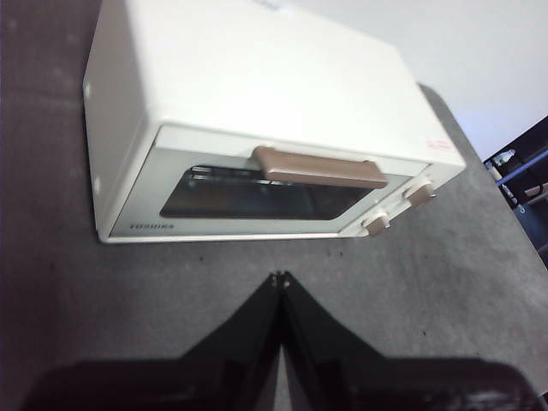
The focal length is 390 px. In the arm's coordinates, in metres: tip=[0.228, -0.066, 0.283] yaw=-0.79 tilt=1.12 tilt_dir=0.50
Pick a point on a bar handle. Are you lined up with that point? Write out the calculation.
Bar handle: at (318, 168)
Where the gripper would land if it went straight down: below the picture
Offset right in the picture ≈ 0.079 m
Offset up in the picture ≈ 0.165 m
Picture right, in the arm's axes = (cos(yaw), sin(yaw)) = (cos(-0.79), sin(-0.79)) = (0.704, -0.710)
Picture up, in the arm's axes = (-sin(yaw), cos(yaw)) = (0.710, 0.704)
Move = offset right × picture right + offset up × picture up = 0.079 × (0.704, -0.710) + 0.165 × (0.710, 0.704) = (0.173, 0.060) m
Target = tip + move = (0.228, -0.066) + (0.173, 0.060) = (0.401, -0.006) m
Distance to move = √(0.173² + 0.060²) = 0.183 m
Lined up (within 0.02 m)? 0.183 ≥ 0.02, so no
